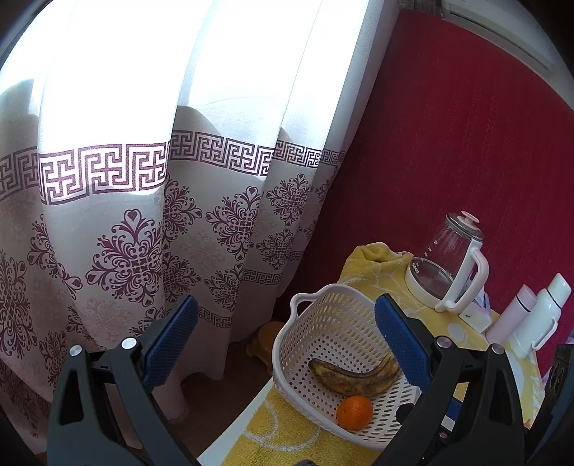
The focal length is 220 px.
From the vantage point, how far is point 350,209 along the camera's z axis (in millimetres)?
929

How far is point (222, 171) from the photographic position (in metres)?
0.343

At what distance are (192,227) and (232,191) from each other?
111mm

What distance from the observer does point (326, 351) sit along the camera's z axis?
0.250 m

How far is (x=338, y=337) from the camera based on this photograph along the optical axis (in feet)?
0.867

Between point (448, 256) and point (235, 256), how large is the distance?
43.2cm

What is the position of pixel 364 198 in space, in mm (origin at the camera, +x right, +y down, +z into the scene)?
(341, -153, 888)

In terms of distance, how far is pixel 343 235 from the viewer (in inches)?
38.01

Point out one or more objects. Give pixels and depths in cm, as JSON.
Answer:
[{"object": "patterned curtain", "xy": [151, 201], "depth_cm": 20.6}]

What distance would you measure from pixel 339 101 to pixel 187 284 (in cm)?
65.9

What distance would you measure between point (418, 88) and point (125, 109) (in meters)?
1.065

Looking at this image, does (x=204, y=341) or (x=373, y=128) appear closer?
(x=204, y=341)

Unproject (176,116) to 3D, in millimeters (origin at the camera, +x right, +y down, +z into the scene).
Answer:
(-163, -178, 271)

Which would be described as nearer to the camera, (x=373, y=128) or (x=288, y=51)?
(x=288, y=51)

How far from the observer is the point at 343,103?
585mm

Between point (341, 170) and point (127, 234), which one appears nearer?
point (127, 234)

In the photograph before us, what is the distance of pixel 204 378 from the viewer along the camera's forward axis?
2.419 feet

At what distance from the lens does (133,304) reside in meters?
0.241
